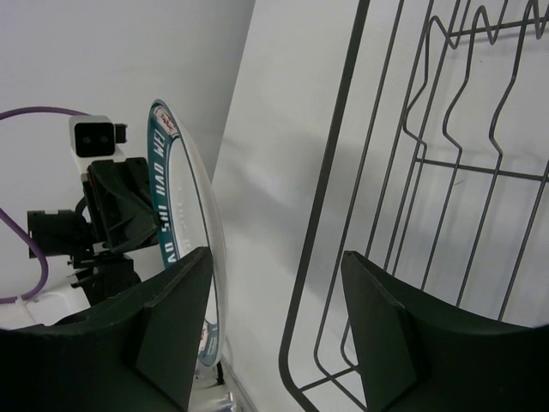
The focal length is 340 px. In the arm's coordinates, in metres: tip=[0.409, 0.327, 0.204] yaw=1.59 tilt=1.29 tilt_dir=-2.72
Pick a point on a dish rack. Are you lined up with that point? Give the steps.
Dish rack: pixel (452, 219)
Where the gripper would land if it went straight down: (481, 271)
Gap right in the picture ≈ -0.017 m
Gap up in the picture ≈ 0.045 m
Picture right, in the arm's axes = (cos(yaw), sin(yaw)) = (cos(1.59), sin(1.59)) = (-0.019, 1.000)
Picture up, in the arm's axes = (-sin(yaw), cos(yaw)) = (-1.000, -0.019)
Move = gap right × picture right + gap up × picture up = -0.017 × (-0.019, 1.000) + 0.045 × (-1.000, -0.019) = (-0.045, -0.018) m
New position = tip + move = (0.409, 0.327) + (-0.045, -0.018) = (0.364, 0.309) m
Distance to move = √((-0.045)² + (-0.018)²) = 0.048 m
Lined up (within 0.02 m)? 0.048 ≥ 0.02, so no
